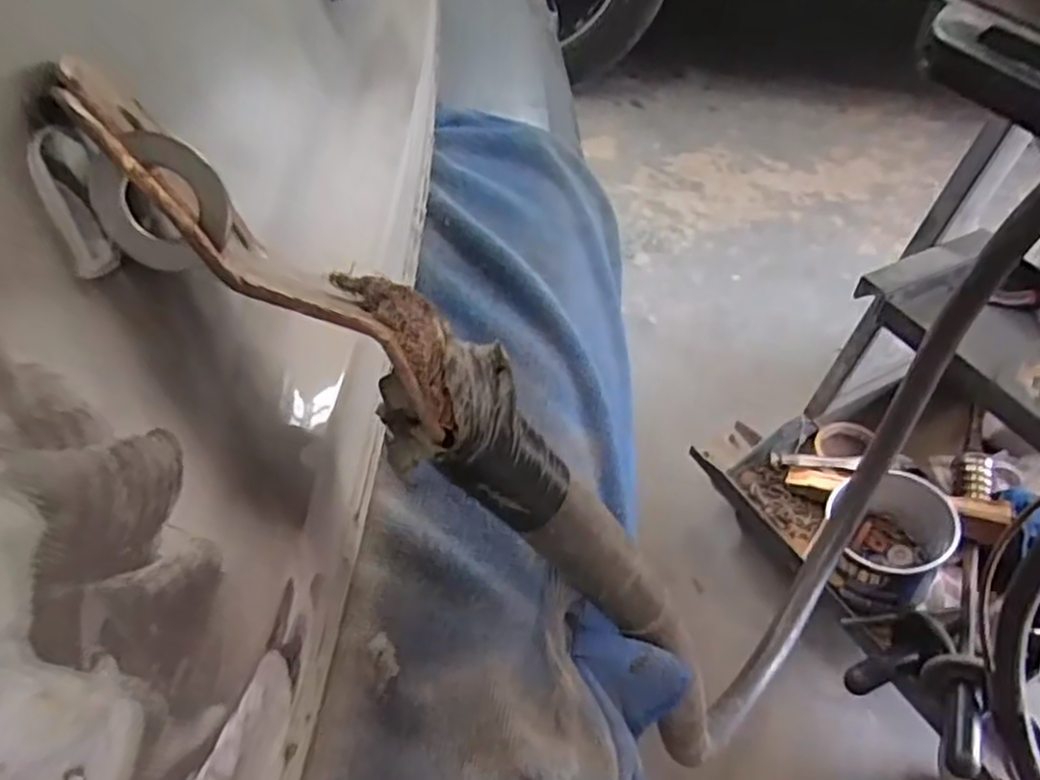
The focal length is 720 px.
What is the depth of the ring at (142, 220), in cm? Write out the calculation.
Endpoints: (90, 201), (230, 201)
Real span: about 2.7 cm
Apparent span = 230 - 90 = 140 px
Distance from the camera = focal length * real span / apparent span = 720 * 2.7 / 140 = 13.9 cm
